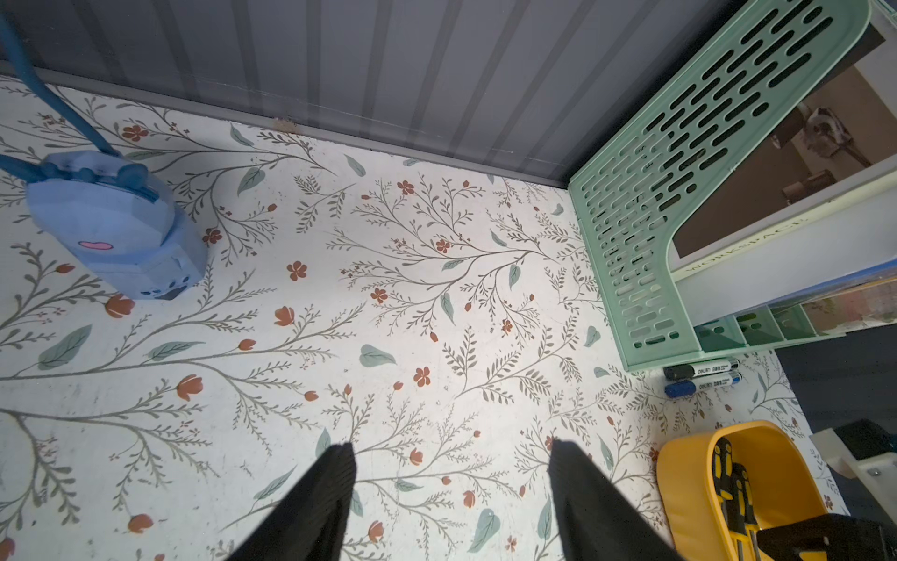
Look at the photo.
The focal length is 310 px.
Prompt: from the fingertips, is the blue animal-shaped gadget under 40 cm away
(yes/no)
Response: yes

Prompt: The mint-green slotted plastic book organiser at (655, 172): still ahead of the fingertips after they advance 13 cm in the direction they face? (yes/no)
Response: yes

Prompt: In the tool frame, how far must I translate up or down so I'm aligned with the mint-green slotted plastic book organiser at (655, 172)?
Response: up 3.2 cm

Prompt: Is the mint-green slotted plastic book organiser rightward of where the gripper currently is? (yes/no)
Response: yes

